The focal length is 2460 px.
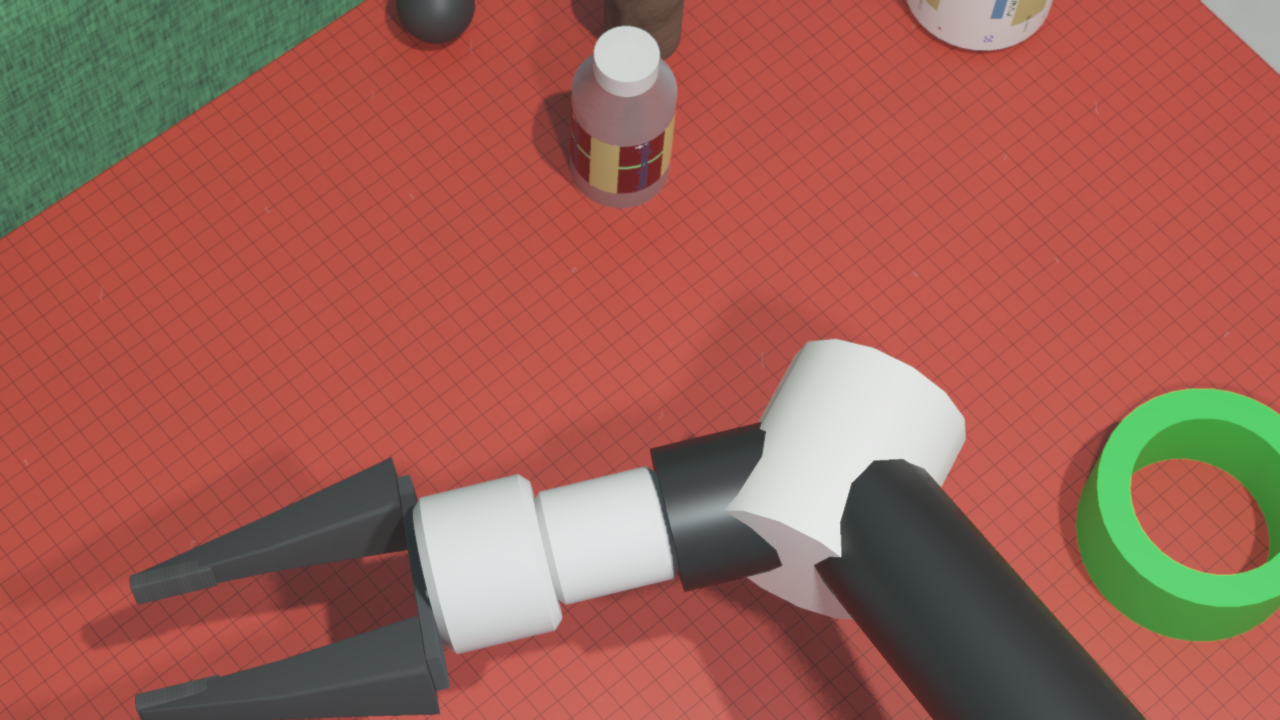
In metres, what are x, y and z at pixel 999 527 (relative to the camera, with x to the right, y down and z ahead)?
(0.167, 0.078, 1.144)

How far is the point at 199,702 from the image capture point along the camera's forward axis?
95.0cm

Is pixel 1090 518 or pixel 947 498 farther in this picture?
pixel 1090 518

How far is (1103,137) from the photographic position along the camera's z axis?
4.054 ft

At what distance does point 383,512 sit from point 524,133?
28.9 cm

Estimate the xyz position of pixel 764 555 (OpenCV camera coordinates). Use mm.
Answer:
(49, 77, 969)

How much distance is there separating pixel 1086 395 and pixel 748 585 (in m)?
0.191

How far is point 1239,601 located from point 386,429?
396 mm

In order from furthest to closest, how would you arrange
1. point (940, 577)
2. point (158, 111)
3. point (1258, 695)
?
point (158, 111) > point (1258, 695) > point (940, 577)

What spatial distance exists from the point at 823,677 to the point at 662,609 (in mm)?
79

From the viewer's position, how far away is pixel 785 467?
3.135 feet

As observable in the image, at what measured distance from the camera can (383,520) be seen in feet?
3.285

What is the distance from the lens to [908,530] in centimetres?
92.8

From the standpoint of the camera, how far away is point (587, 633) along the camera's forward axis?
111.4 centimetres

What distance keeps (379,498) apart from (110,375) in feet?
0.716

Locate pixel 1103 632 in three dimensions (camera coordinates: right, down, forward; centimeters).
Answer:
(21.2, 12.5, 112.4)

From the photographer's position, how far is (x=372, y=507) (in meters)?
1.000

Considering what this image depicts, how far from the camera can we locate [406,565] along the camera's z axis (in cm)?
112.4

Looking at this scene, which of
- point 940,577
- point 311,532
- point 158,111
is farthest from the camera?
point 158,111

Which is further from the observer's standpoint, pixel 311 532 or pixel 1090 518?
pixel 1090 518

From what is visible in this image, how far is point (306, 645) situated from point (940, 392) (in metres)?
0.321

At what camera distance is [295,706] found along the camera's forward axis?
3.107ft

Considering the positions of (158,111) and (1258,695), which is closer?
(1258,695)
